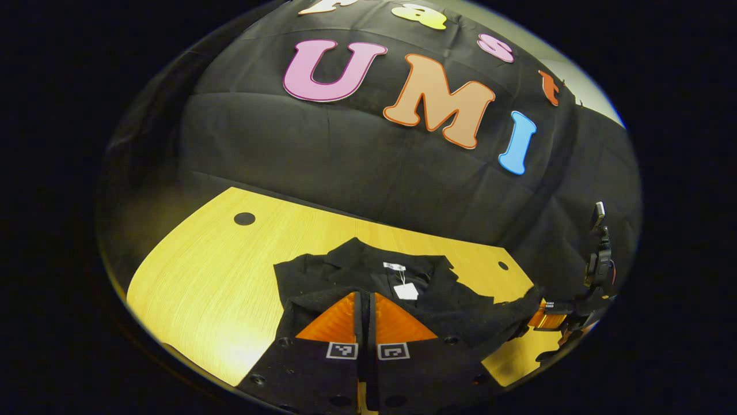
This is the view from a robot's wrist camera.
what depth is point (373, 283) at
It's about 28.7 cm away.

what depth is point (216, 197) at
It's about 34.3 cm away.

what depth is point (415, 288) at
It's about 30.7 cm away.

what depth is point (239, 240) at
It's about 27.2 cm away.

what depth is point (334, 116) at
It's about 43.4 cm away.

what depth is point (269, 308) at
It's about 18.7 cm away.

